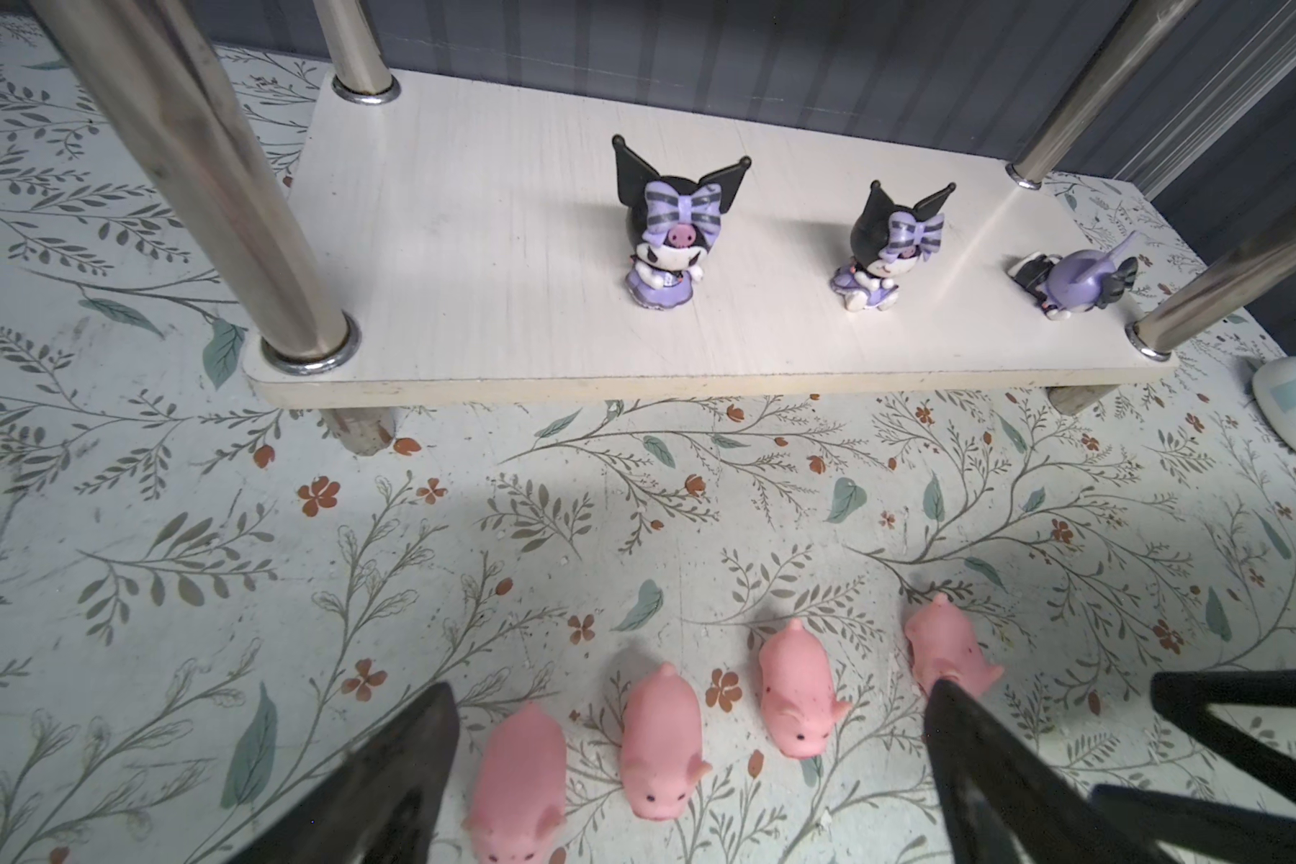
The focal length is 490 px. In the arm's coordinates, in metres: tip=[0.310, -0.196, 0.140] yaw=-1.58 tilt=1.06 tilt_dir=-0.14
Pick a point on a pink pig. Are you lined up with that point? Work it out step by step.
Pink pig: at (514, 820)
Going straight down, the gripper lands at: (621, 744)
Gap right in the image ≈ -0.035 m
Gap up in the image ≈ -0.020 m
Image right, in the arm's axes = (cos(yaw), sin(yaw)) = (cos(-1.58), sin(-1.58)) = (-0.009, -1.000)
Image up, in the arm's axes = (-sin(yaw), cos(yaw)) = (1.000, -0.009)
Move = gap right × image right + gap up × image up = -0.035 × (-0.009, -1.000) + (-0.020) × (1.000, -0.009) = (-0.020, 0.035) m
Target = tip + move = (0.310, -0.196) + (-0.020, 0.035) = (0.290, -0.161) m
Length of the move = √((-0.020)² + 0.035²) = 0.040 m
Lined up (within 0.02 m)? 0.040 ≥ 0.02, so no
